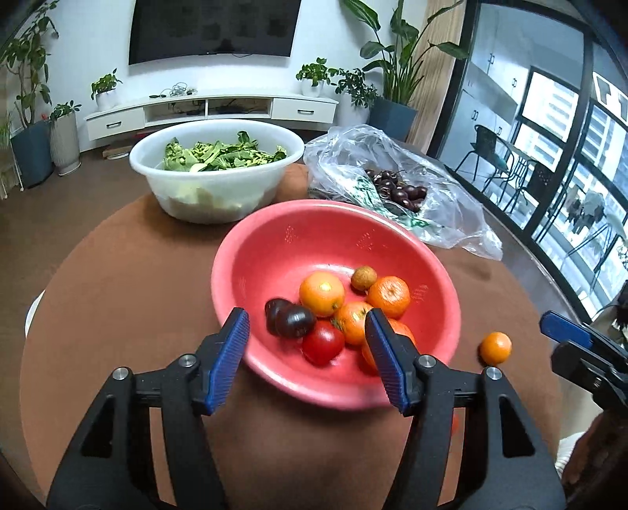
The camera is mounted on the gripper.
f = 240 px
What's the range from the camera to the surface at [342, 54]?
a) 9.3 feet
b) 5.3 feet
Answer: b) 5.3 feet
Work out how much farther the surface at [486, 191] lies from the camera than the surface at [114, 141] does.
a) 1.2 feet
b) 2.2 feet
Answer: b) 2.2 feet
i need the depth for the surface at [172, 244]
a) 0.8 feet
b) 1.7 feet
c) 3.6 feet
Answer: a) 0.8 feet
Find which of the surface at [444, 278] and the surface at [306, 104] lies farther from the camera.
a) the surface at [444, 278]
b) the surface at [306, 104]
Answer: b) the surface at [306, 104]
